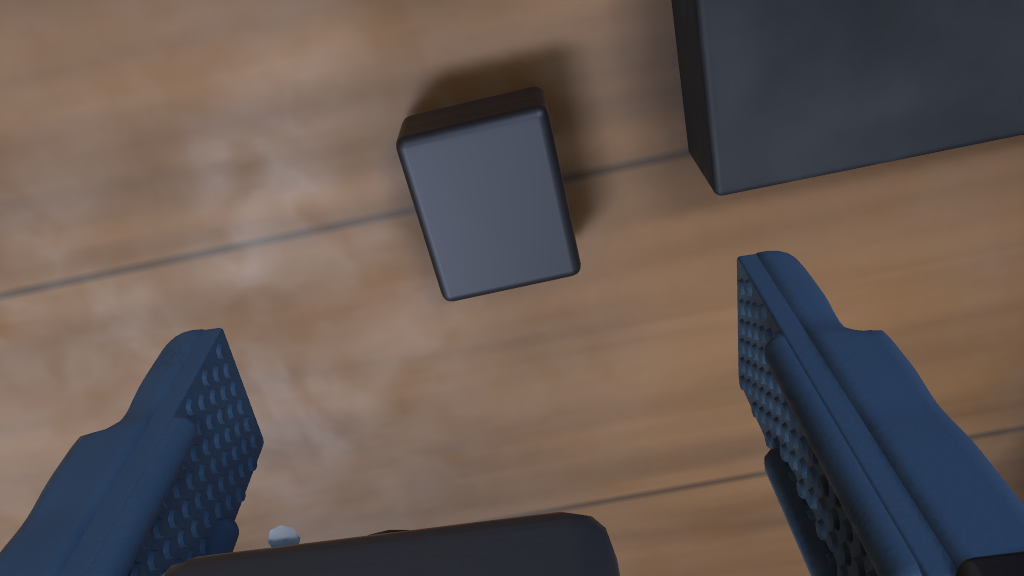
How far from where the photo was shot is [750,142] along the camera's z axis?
0.21m

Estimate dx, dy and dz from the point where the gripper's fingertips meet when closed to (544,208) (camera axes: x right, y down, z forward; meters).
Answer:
(0.014, -0.035, 0.070)

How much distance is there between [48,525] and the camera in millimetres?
110

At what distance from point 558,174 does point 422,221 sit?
0.131 feet

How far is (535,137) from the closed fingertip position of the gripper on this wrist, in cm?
8.1

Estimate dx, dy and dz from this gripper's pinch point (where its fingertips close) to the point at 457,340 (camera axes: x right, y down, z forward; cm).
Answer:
(-1.4, 0.5, 11.8)

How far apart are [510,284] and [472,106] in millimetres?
52

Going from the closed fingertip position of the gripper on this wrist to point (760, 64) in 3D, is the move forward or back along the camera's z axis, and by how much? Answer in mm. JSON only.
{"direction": "forward", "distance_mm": 41}

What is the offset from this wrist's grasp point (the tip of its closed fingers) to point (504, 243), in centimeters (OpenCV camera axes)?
(0.3, -2.5, 7.5)

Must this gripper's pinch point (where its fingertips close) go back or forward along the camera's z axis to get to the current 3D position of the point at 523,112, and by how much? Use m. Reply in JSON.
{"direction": "forward", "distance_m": 0.058}

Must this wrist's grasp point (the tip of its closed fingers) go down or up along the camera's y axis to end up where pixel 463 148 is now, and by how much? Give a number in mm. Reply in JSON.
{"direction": "up", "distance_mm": 50}

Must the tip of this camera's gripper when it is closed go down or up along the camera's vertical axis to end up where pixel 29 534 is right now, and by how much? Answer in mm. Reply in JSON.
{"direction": "down", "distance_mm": 20}

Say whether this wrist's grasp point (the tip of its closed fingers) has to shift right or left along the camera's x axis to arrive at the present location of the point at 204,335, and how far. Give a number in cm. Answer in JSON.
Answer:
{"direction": "left", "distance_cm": 5.2}

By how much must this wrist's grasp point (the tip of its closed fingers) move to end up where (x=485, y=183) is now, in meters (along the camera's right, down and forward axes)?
(-0.002, -0.041, 0.066)

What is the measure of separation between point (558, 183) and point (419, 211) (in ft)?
0.13

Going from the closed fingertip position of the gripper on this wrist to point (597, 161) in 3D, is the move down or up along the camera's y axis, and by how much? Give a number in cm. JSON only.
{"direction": "up", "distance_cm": 5.1}

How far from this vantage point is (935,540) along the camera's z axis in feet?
0.29

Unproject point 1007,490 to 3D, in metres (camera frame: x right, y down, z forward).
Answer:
(0.055, 0.022, 0.091)

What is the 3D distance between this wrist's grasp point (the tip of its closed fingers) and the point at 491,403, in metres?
0.13

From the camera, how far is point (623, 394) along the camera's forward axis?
0.946 ft
